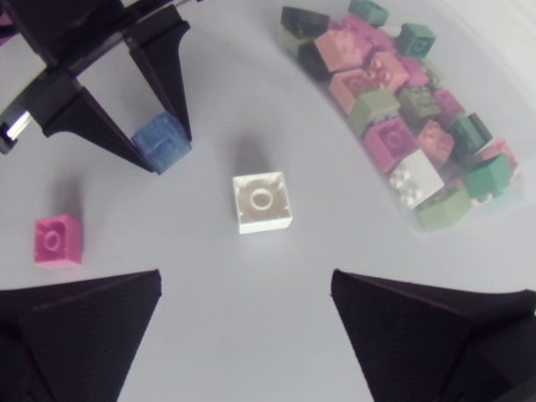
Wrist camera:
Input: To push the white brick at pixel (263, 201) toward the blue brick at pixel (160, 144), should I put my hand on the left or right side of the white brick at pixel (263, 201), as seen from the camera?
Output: right
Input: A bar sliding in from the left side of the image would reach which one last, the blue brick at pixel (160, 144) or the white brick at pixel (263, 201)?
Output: the white brick
